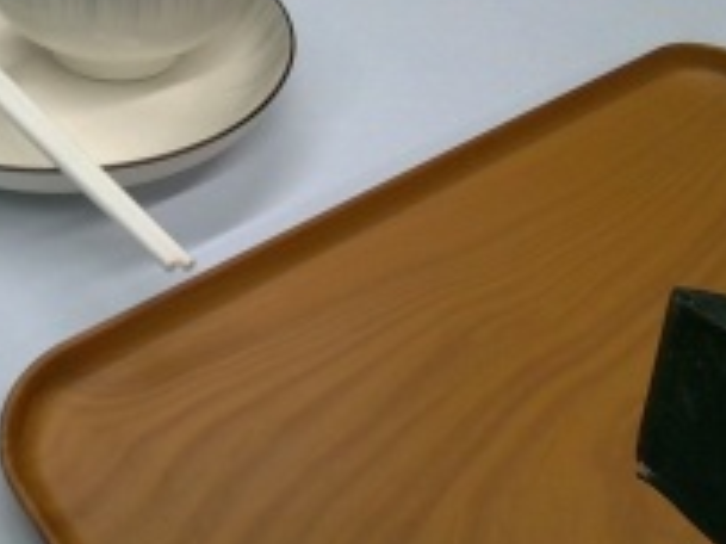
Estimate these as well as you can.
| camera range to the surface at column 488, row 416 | 24.0 cm |
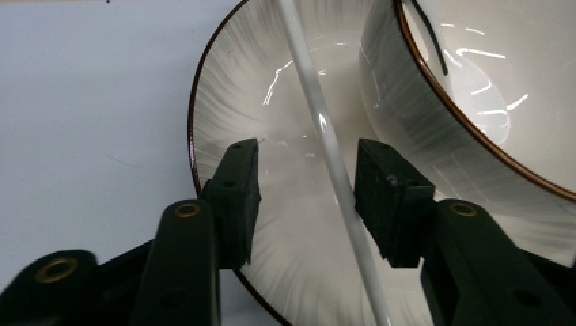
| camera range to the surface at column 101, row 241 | 11.4 cm |
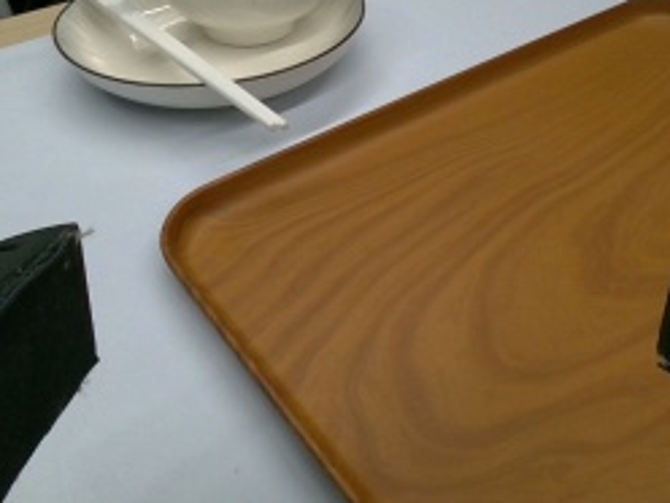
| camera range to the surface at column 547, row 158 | 28.2 cm |
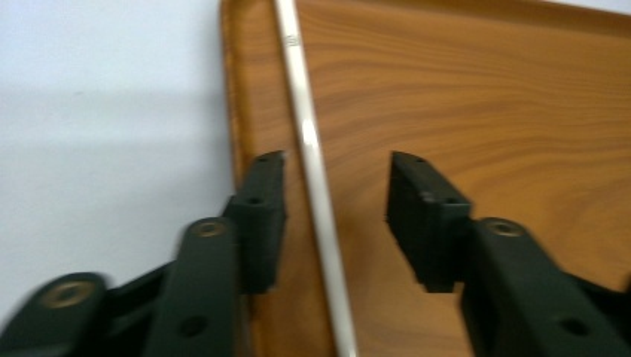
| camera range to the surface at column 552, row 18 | 19.3 cm |
